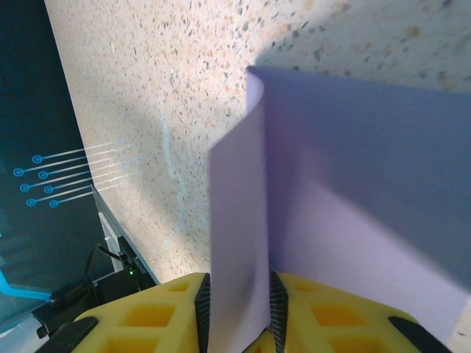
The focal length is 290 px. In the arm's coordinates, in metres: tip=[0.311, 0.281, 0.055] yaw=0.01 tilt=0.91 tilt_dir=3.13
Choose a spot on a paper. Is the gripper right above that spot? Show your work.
Paper: pixel (366, 159)
Where the gripper would land: (329, 233)
Gap right in the image ≈ 0.010 m
Gap up in the image ≈ 0.035 m
Image right, in the arm's axes = (cos(yaw), sin(yaw)) = (cos(0.01), sin(0.01)) = (1.000, 0.010)
Image up, in the arm's axes = (-sin(yaw), cos(yaw)) = (-0.010, 1.000)
Move = gap right * image right + gap up * image up = 0.010 * (1.000, 0.010) + 0.035 * (-0.010, 1.000) = (0.010, 0.035) m
Goal = tip + move = (0.311, 0.281) + (0.010, 0.035) = (0.321, 0.316) m
Length of the move = sqrt(0.010^2 + 0.035^2) = 0.036 m
Lined up (within 0.02 m)? 0.036 >= 0.02, so no
